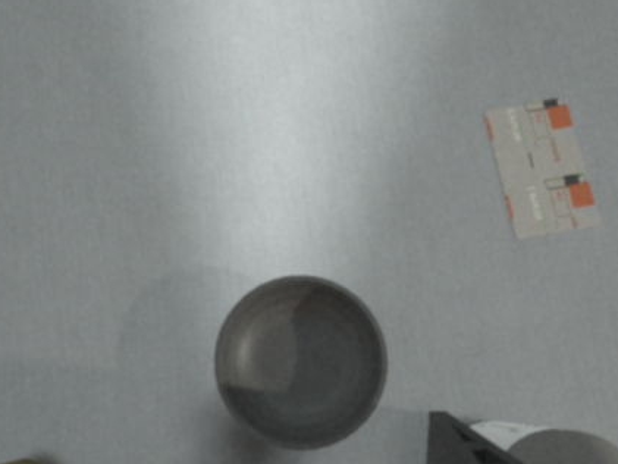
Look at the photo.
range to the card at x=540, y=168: 417 millimeters
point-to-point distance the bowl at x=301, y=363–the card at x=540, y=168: 194 millimeters
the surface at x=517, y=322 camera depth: 392 millimeters
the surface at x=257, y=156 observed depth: 408 millimeters
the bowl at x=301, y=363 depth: 373 millimeters
